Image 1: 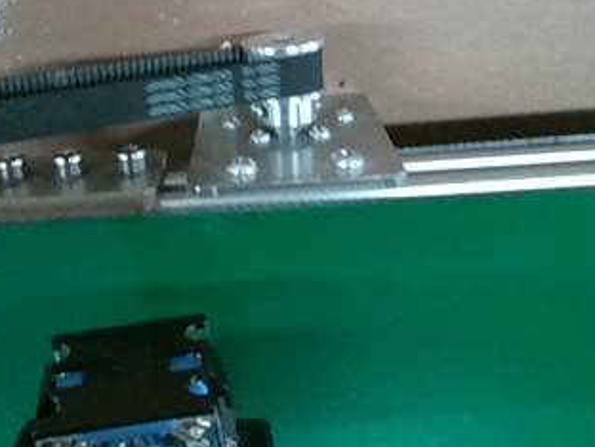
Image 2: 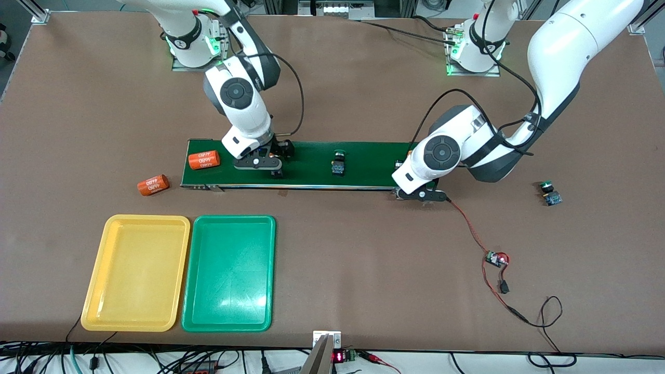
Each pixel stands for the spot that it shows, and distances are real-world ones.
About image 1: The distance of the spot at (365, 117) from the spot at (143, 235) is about 7.3 centimeters.
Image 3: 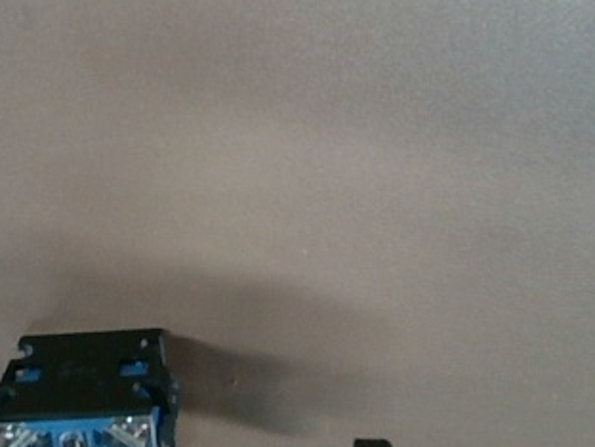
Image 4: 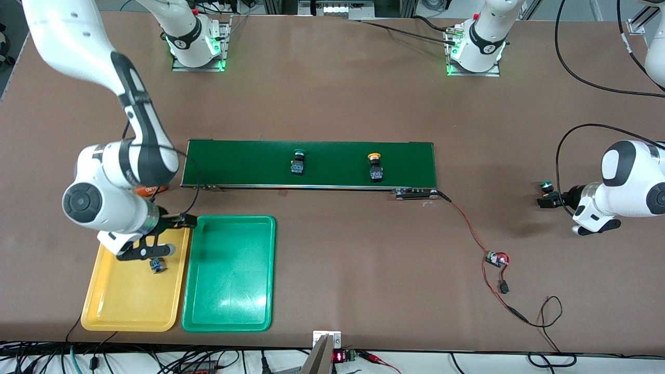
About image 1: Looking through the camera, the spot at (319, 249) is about 17.0 centimeters away.
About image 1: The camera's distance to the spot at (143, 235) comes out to 16.6 centimeters.
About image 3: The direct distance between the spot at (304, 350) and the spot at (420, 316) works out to 2.6 centimeters.
